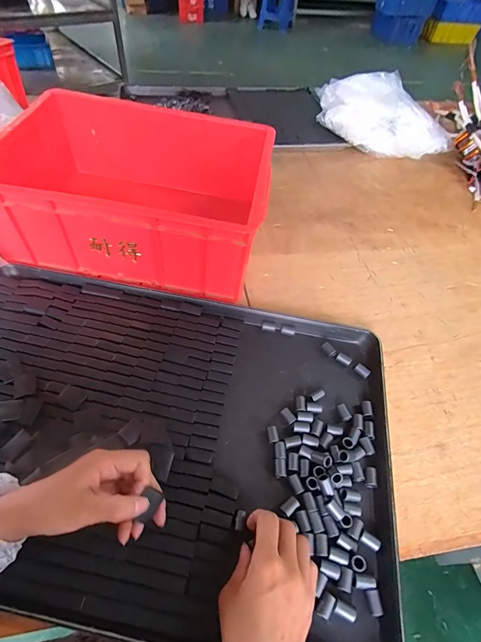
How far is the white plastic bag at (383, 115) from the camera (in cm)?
89.4
